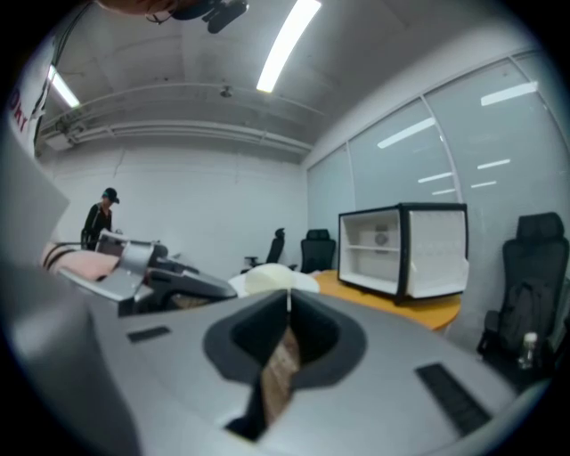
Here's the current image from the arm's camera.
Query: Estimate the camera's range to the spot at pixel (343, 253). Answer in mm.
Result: 811 millimeters
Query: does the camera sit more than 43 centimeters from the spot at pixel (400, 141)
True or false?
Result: true
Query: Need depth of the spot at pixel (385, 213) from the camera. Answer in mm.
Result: 586 millimeters
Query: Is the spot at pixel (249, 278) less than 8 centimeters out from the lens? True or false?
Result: false
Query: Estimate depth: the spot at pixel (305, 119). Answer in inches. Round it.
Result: 90 inches
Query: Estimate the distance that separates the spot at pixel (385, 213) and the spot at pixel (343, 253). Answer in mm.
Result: 355 millimeters
